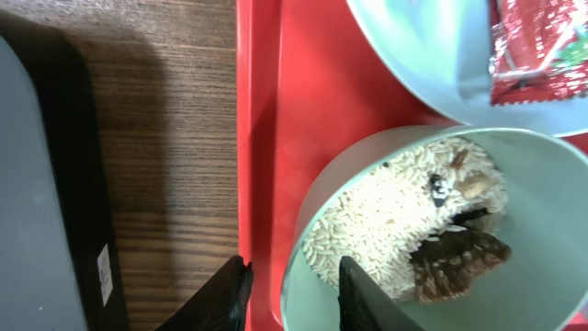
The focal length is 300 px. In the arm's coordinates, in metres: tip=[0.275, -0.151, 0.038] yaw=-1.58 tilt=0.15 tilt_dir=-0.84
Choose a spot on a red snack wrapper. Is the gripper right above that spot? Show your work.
Red snack wrapper: pixel (539, 35)
Spot straight below the gripper: (281, 201)
Gap right in the image ≈ 0.094 m
Gap up in the image ≈ 0.073 m
Image right, in the arm's axes = (cos(yaw), sin(yaw)) = (cos(-1.58), sin(-1.58)) = (-0.009, -1.000)
Image up, in the arm's axes = (-sin(yaw), cos(yaw)) = (1.000, -0.009)
Move = gap right × image right + gap up × image up = 0.094 × (-0.009, -1.000) + 0.073 × (1.000, -0.009) = (0.072, -0.095) m
Target = tip + move = (0.275, -0.151) + (0.072, -0.095) = (0.347, -0.246) m
Distance to move = √(0.072² + (-0.095)²) = 0.119 m
Lined up (within 0.02 m)? 0.119 ≥ 0.02, so no
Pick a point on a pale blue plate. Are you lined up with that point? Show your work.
Pale blue plate: pixel (427, 35)
Spot straight below the gripper: (281, 201)
Gap right in the image ≈ 0.058 m
Gap up in the image ≈ 0.073 m
Image right, in the arm's axes = (cos(yaw), sin(yaw)) = (cos(-1.58), sin(-1.58)) = (-0.009, -1.000)
Image up, in the arm's axes = (-sin(yaw), cos(yaw)) = (1.000, -0.009)
Move = gap right × image right + gap up × image up = 0.058 × (-0.009, -1.000) + 0.073 × (1.000, -0.009) = (0.072, -0.059) m
Target = tip + move = (0.275, -0.151) + (0.072, -0.059) = (0.347, -0.210) m
Distance to move = √(0.072² + (-0.059)²) = 0.093 m
Lined up (within 0.02 m)? 0.093 ≥ 0.02, so no
